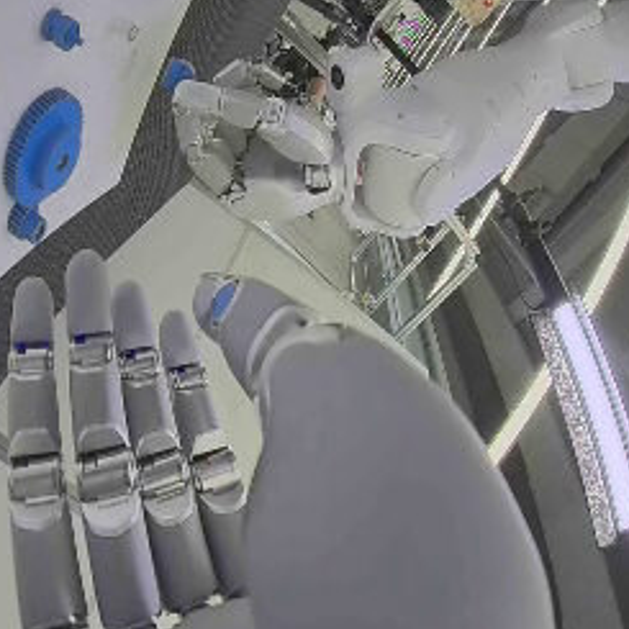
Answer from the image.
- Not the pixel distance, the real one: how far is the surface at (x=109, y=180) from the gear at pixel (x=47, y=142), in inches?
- 6.4 in.
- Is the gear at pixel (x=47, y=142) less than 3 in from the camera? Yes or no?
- No.
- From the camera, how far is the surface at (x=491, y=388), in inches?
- 93.9 in.
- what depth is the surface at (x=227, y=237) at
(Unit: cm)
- 129.1 cm.
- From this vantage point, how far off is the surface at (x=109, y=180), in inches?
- 12.1 in.
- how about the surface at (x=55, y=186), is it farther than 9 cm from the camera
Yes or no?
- Yes.
